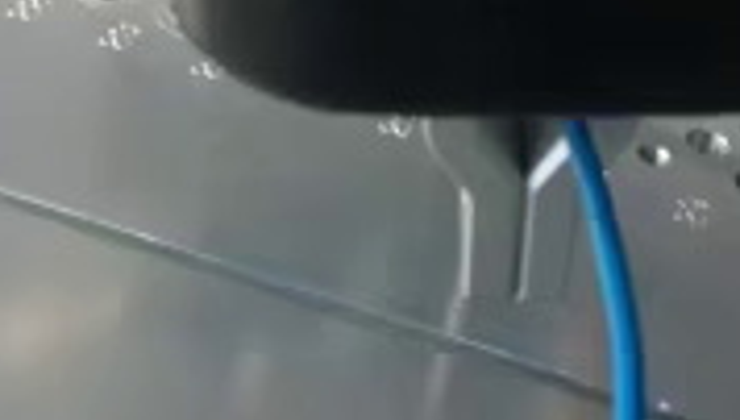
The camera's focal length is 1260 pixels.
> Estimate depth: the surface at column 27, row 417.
181 millimetres
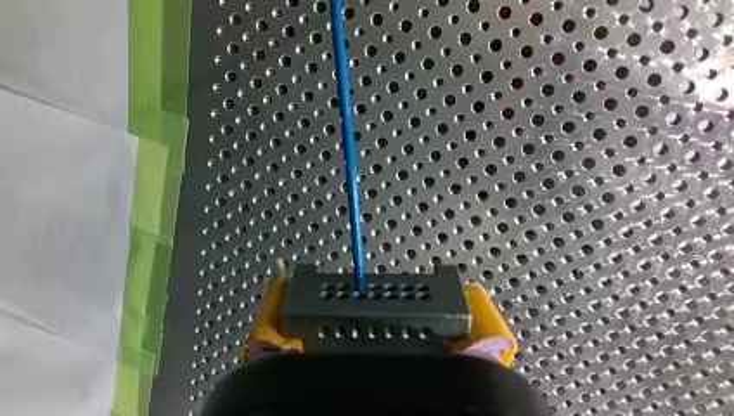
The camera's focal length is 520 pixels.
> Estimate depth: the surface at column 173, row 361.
499 millimetres
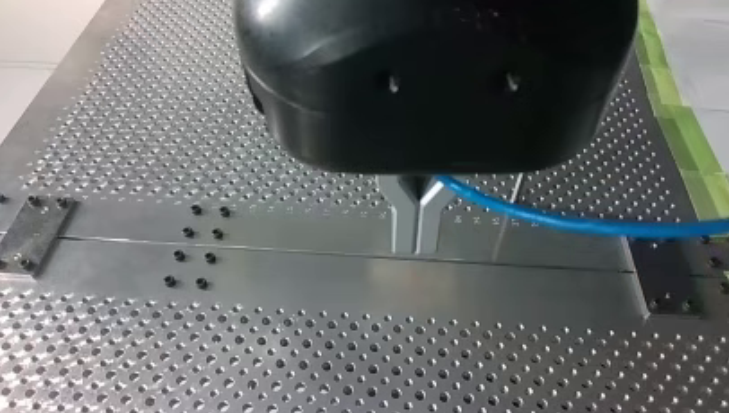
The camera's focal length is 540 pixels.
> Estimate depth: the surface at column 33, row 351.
475 millimetres
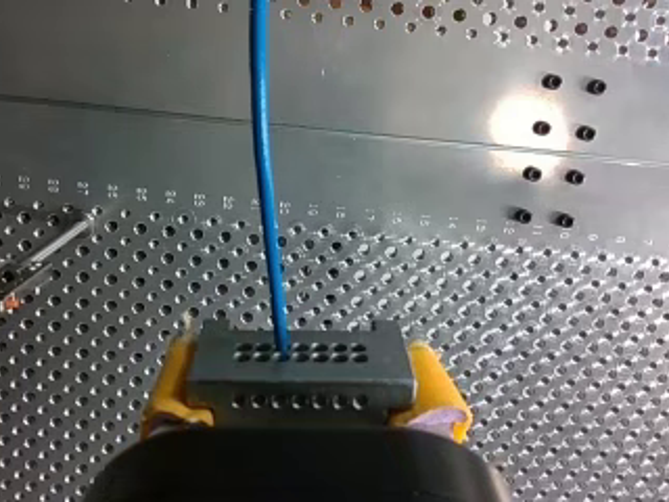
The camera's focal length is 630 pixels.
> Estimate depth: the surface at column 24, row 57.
401 millimetres
